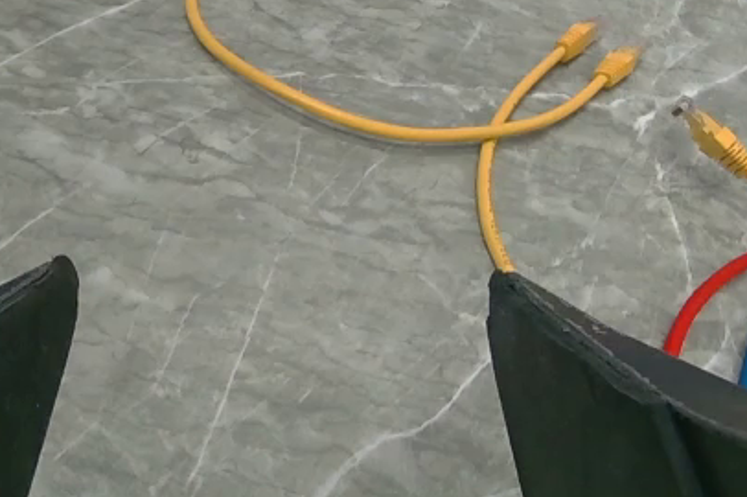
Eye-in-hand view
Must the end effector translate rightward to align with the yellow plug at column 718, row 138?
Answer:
Yep.
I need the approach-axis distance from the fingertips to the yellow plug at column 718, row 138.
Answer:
141 millimeters.
